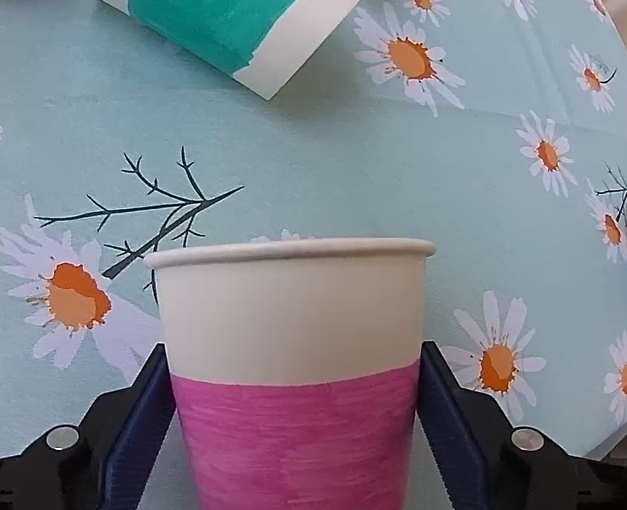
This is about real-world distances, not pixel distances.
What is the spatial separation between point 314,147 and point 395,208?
0.043 metres

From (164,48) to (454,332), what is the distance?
17.0 centimetres

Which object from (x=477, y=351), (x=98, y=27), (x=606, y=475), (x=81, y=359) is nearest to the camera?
(x=606, y=475)

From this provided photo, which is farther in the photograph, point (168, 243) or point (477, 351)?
point (477, 351)

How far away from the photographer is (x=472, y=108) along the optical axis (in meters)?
0.221

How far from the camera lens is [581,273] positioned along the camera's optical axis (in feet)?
0.759

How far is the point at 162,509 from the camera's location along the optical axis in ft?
0.411

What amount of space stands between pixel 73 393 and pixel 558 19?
1.369 feet

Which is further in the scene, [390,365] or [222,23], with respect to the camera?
[222,23]

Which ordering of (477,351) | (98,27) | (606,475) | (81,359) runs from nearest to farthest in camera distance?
(606,475) < (81,359) < (98,27) < (477,351)

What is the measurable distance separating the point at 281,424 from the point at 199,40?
0.122 m

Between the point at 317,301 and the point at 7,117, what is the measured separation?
0.135m

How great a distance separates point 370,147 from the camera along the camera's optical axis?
18.7 centimetres

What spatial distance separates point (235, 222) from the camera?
157mm

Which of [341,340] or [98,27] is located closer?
[341,340]

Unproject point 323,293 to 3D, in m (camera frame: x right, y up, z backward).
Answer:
(0.002, -0.007, -0.084)

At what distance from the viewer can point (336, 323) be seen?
0.278ft

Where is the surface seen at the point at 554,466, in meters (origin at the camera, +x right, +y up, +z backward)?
(0.046, -0.040, -0.069)

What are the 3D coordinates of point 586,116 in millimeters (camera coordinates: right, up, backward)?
(204, 101, -276)

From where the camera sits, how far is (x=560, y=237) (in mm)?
228

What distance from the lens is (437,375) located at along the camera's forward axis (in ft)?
0.332

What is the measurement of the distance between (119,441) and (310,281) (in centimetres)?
4.9

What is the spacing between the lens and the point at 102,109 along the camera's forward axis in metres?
0.145
